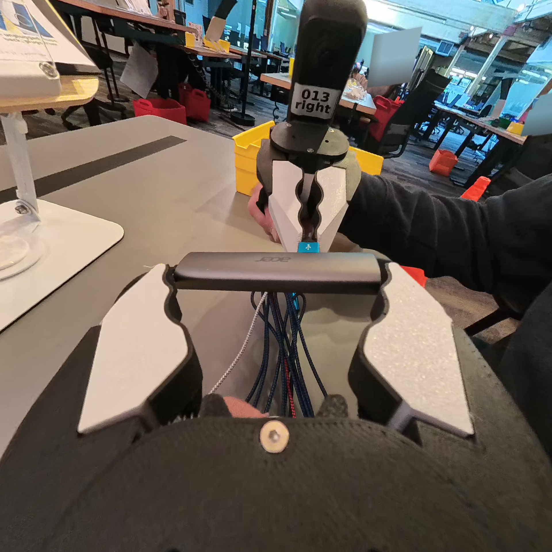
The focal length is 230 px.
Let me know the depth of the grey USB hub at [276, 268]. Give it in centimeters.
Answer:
12.3 centimetres, roughly.
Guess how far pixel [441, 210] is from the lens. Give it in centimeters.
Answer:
Roughly 30.9 centimetres.
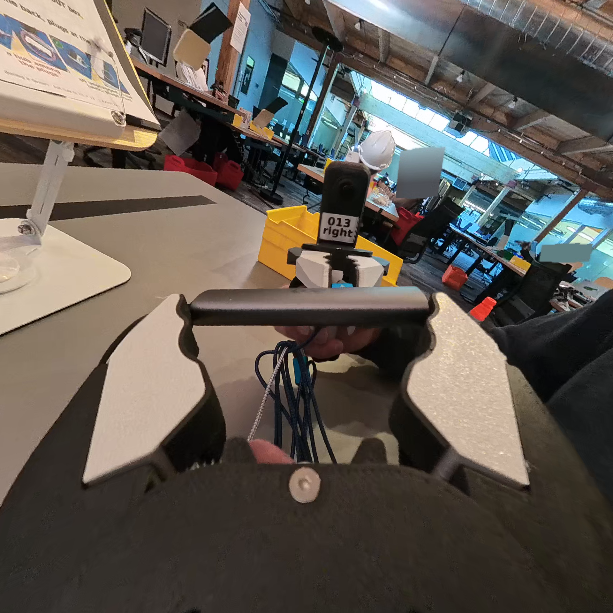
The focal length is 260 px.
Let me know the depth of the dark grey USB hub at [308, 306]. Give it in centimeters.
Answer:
11.7 centimetres, roughly.
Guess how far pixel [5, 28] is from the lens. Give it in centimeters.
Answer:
Roughly 18.9 centimetres.
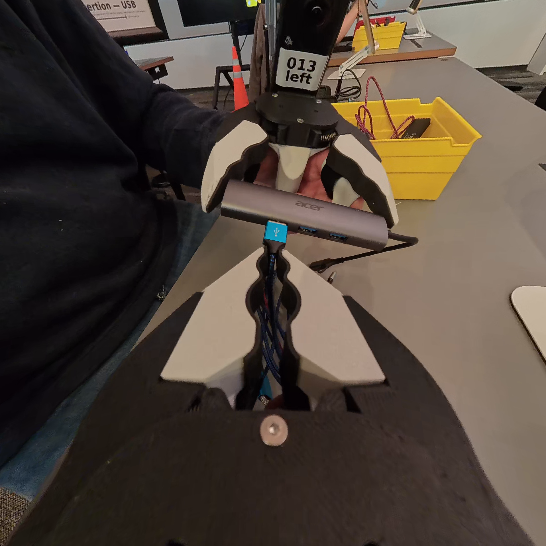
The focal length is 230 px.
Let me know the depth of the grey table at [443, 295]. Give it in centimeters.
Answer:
26.9 centimetres, roughly.
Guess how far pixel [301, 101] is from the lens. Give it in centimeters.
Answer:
Roughly 20.4 centimetres.
